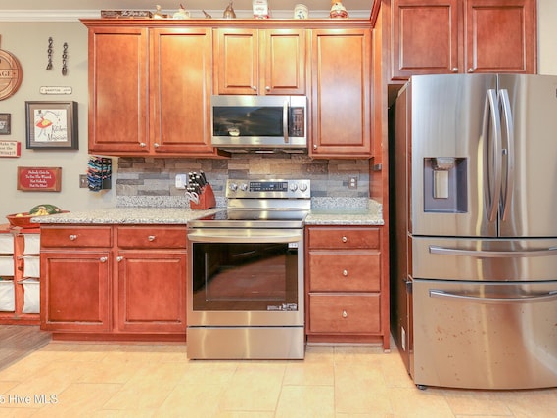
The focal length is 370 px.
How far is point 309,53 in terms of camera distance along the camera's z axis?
2669mm

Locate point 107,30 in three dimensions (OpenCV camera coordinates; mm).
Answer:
(-1256, -1307, 2703)

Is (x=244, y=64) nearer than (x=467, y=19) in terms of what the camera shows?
No

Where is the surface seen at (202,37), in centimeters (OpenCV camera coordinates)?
(-56, -126, 270)

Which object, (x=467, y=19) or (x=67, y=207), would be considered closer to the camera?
(x=467, y=19)

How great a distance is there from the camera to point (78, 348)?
2.42 meters

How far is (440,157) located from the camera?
1.91 m

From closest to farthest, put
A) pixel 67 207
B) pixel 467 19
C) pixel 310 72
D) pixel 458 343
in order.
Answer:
pixel 458 343 < pixel 467 19 < pixel 310 72 < pixel 67 207

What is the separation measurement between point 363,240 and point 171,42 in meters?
1.98

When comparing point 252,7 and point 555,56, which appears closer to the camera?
point 555,56

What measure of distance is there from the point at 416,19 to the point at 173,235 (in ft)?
6.69

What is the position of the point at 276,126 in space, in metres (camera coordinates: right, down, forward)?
(-0.01, -0.59, 2.62)

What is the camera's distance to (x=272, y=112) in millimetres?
2614

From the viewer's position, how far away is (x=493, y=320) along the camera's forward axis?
1.86 m

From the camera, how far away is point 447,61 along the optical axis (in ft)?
7.44

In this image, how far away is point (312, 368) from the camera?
2154 millimetres

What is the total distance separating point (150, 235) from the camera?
2374 mm

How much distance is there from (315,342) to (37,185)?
2641 millimetres

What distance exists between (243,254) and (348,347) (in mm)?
934

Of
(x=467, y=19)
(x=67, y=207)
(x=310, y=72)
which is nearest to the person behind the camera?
(x=467, y=19)

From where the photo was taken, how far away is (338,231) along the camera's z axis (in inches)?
91.2

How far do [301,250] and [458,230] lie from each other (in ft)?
2.89

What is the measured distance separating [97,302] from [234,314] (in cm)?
92
